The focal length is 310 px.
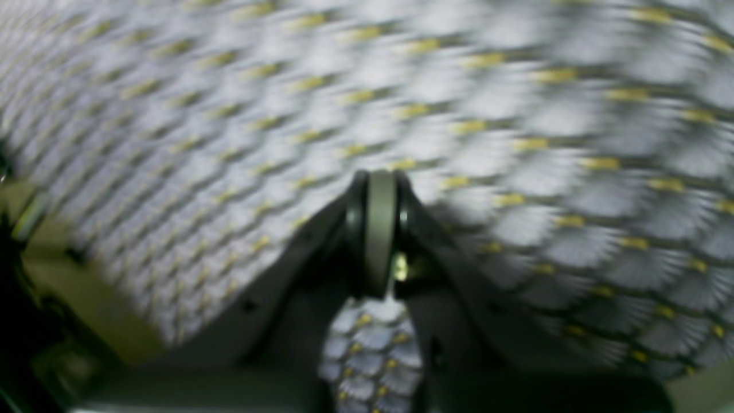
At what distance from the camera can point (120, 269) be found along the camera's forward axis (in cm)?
28.5

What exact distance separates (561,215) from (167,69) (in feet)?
0.753

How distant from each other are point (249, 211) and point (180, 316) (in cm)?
15.2

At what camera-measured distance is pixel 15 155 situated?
0.273m

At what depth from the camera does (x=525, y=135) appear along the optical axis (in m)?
0.135

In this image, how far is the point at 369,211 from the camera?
97mm

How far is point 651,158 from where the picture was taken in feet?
0.404

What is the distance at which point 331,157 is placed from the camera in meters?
0.172

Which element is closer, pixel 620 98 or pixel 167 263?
pixel 620 98

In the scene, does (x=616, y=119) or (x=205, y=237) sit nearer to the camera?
(x=616, y=119)

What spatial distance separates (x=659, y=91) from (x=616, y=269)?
7.8 centimetres

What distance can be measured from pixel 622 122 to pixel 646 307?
8.9cm

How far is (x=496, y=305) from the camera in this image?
0.208 feet

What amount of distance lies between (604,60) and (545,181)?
5.1 cm

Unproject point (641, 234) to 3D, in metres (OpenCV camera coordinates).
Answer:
(0.117, 0.011, 0.134)

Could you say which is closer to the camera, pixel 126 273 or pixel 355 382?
pixel 355 382

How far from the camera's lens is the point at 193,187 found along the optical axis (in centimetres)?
21.5

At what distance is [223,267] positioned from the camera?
0.237m

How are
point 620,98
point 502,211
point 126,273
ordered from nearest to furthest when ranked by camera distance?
1. point 620,98
2. point 502,211
3. point 126,273

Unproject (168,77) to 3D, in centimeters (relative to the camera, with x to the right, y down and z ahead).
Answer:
(-12.3, -8.0, 18.6)

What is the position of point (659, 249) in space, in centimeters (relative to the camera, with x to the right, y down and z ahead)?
(12.5, 1.7, 13.4)

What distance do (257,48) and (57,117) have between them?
0.196 m

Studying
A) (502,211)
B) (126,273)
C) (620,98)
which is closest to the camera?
(620,98)
